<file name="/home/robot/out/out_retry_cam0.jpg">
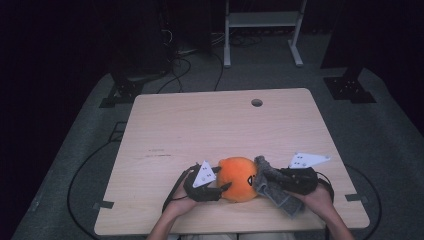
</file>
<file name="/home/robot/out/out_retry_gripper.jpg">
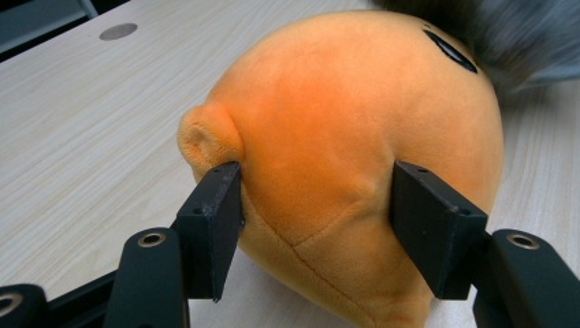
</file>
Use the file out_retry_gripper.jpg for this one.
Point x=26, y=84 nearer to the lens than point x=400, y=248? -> no
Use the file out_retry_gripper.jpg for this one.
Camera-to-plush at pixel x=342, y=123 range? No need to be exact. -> 9 centimetres
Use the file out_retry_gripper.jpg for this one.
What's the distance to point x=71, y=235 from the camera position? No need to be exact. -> 18 centimetres
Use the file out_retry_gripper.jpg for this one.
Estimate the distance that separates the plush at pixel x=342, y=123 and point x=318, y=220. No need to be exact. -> 3 centimetres
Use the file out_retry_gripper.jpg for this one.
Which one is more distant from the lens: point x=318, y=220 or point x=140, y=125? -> point x=140, y=125
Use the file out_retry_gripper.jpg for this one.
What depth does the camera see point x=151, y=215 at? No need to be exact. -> 19 centimetres
